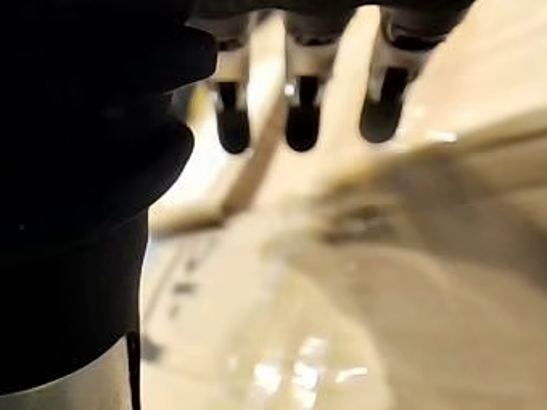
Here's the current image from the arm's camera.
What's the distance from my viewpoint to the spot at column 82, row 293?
5.8 cm.
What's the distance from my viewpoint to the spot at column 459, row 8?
9.2 cm.
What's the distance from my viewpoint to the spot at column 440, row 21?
9.7 cm.
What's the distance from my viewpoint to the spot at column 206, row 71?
6.2 cm.
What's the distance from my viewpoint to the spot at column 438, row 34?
10.4 cm.
